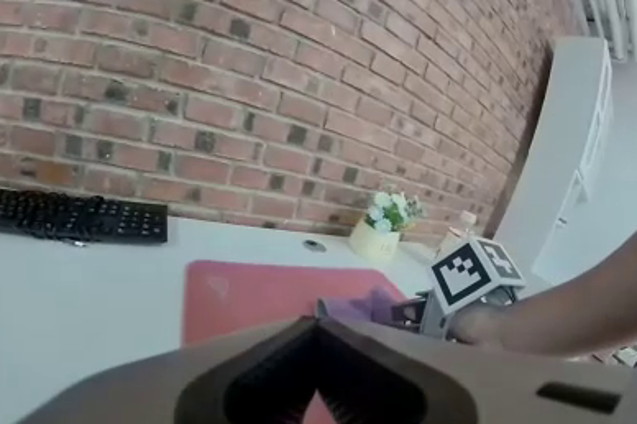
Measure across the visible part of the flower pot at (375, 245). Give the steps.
True size ≈ 11.8 cm
Opposite edges: (352, 235), (395, 251)
Size in pixels = √((395 − 352)² + (251 − 235)²) = 46 px
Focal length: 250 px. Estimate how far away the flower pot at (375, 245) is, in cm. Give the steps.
Distance = focal length × true size / size in pixels = 250 × 11.8 / 46 = 64.1 cm
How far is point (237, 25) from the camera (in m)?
0.414
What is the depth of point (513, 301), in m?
0.212
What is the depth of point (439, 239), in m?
0.981
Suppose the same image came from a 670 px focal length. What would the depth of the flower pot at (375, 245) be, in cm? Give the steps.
Distance = focal length × true size / size in pixels = 670 × 11.8 / 46 = 171.9 cm
